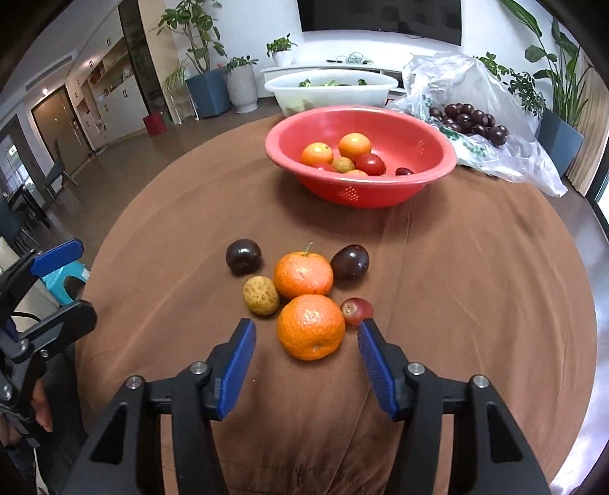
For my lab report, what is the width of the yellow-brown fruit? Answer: Measured across, the yellow-brown fruit comes to 2.3 cm.
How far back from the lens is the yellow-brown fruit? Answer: In this image, the depth of the yellow-brown fruit is roughly 15.0 cm.
